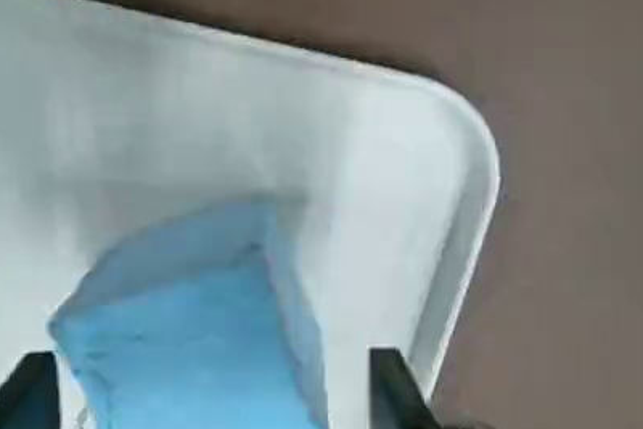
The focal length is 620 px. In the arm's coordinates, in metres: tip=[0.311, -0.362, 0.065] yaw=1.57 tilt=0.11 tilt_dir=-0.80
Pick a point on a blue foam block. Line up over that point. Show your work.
Blue foam block: at (193, 346)
Spot straight below the gripper: (218, 371)
Gap right in the image: about -0.005 m
Gap up in the image: about 0.010 m
Image right, in the arm's axes = (cos(yaw), sin(yaw)) = (cos(1.57), sin(1.57)) = (0.001, 1.000)
Image up, in the arm's axes = (-sin(yaw), cos(yaw)) = (-1.000, 0.001)
Move = gap right * image right + gap up * image up = -0.005 * (0.001, 1.000) + 0.010 * (-1.000, 0.001) = (-0.010, -0.005) m
Goal = tip + move = (0.311, -0.362) + (-0.010, -0.005) = (0.301, -0.367) m
Distance to move = sqrt((-0.010)^2 + (-0.005)^2) = 0.011 m
Lined up before the move (within 0.02 m)? 0.011 < 0.02, so yes
